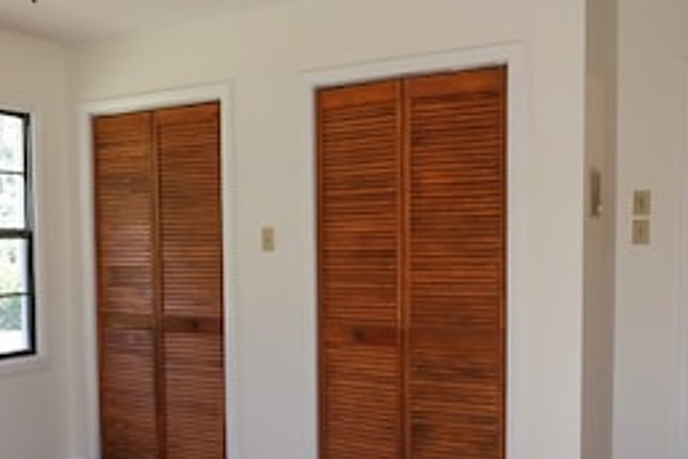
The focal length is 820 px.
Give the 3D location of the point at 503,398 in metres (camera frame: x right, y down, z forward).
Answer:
(0.65, 0.70, 3.37)

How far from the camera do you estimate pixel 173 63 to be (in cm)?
422

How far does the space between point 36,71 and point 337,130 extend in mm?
1773

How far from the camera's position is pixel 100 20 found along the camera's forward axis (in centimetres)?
408

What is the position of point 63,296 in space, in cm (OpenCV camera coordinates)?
(-157, 38, 448)

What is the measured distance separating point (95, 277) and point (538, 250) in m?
2.47

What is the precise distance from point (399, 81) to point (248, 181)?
34.6 inches

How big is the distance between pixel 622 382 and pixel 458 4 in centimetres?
183

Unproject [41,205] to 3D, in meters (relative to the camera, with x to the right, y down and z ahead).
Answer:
(-1.64, -0.12, 4.38)

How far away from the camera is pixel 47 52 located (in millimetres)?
4453

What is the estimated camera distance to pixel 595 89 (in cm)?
340

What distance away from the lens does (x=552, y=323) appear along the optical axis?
10.7 feet

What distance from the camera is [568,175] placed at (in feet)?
10.6

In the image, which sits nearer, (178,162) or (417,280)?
(417,280)

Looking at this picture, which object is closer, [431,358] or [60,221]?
[431,358]

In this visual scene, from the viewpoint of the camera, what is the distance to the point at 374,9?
3651mm

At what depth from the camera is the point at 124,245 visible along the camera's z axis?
4.40 meters

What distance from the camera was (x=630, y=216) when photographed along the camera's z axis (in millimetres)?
3780

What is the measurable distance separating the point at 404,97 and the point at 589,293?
1.12 m

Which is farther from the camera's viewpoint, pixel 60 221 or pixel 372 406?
pixel 60 221

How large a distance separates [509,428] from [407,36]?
169 centimetres
